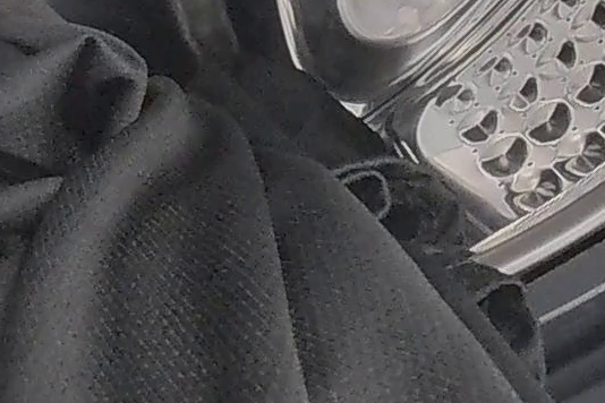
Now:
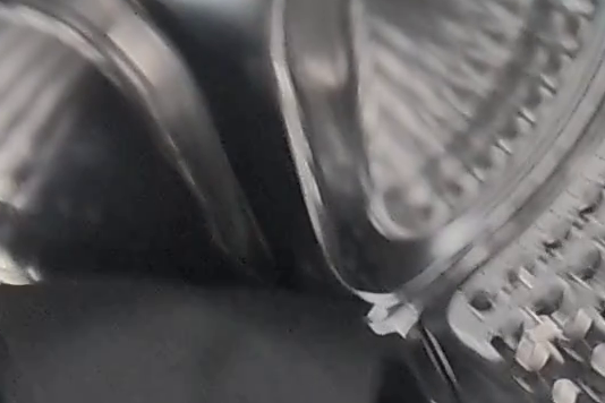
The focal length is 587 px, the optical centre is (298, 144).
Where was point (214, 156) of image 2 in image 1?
out of view
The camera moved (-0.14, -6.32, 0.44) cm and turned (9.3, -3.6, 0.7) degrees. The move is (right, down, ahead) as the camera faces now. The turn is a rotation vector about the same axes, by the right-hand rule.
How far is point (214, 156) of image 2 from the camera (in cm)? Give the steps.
In image 1: out of view, so can't triangulate
Depth: about 29.7 cm
